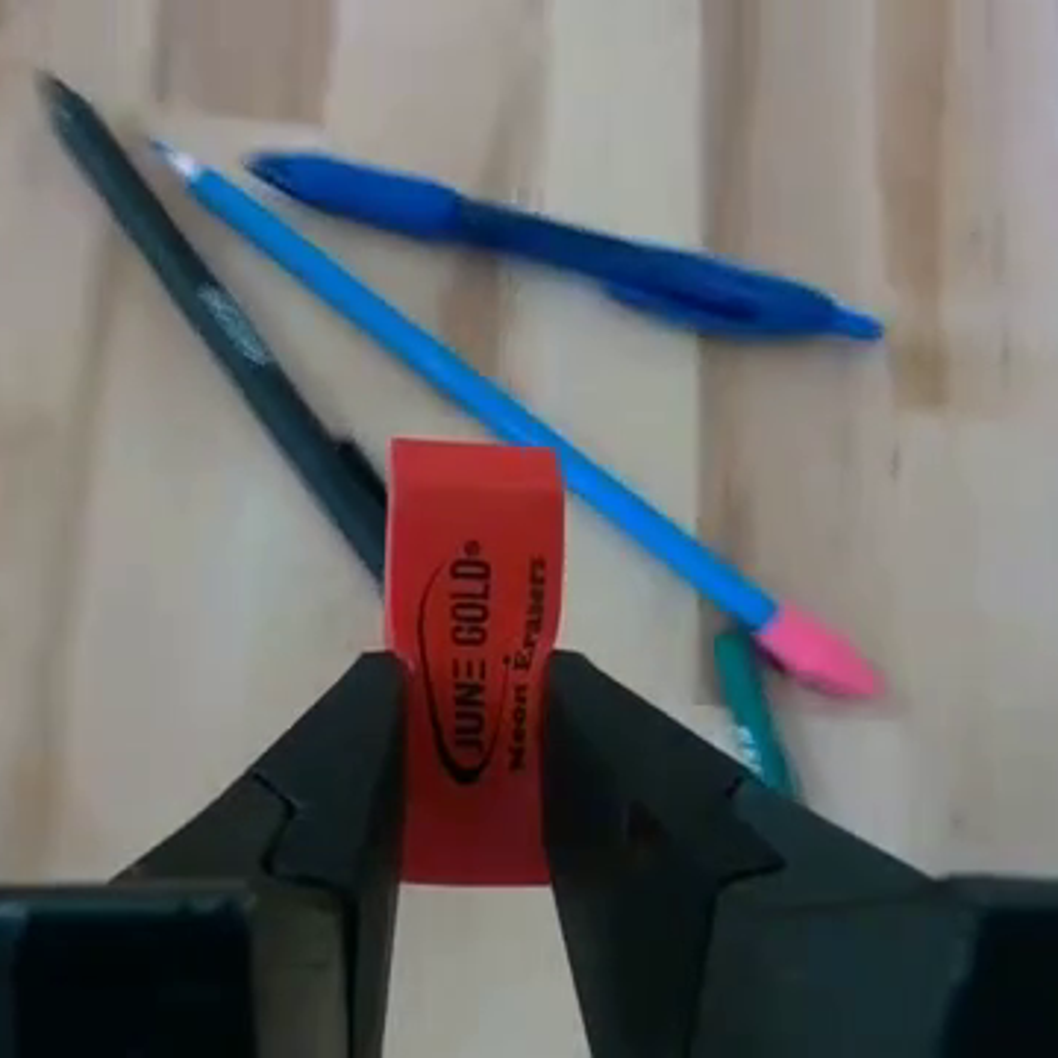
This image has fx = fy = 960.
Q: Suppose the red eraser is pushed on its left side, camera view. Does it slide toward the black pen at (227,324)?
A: No.
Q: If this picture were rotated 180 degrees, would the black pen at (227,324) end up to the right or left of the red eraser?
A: Right.
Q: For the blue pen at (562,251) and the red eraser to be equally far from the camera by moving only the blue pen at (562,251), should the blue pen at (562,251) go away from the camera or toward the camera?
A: Toward the camera.
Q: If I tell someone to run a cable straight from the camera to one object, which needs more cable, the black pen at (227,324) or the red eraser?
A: The black pen.
